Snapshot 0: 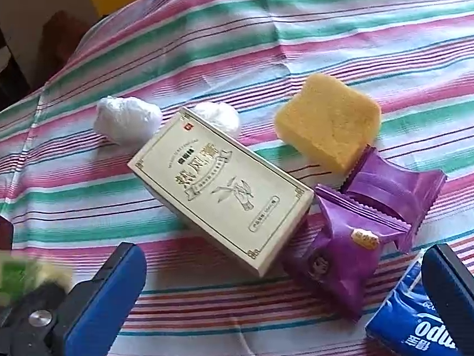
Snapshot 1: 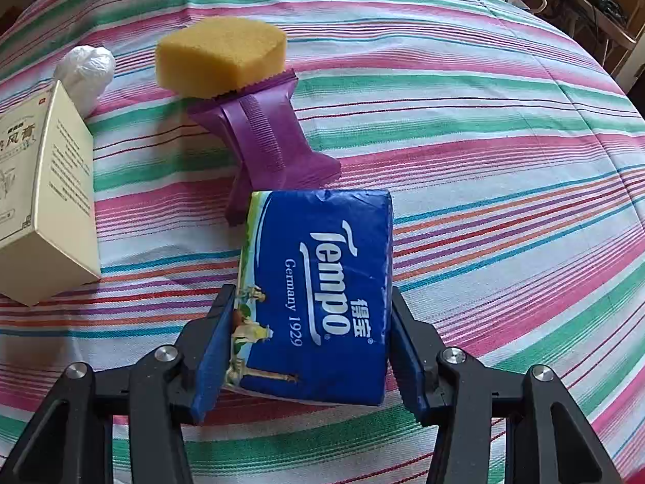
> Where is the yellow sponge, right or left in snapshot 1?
Left.
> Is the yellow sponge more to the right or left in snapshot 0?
Right.
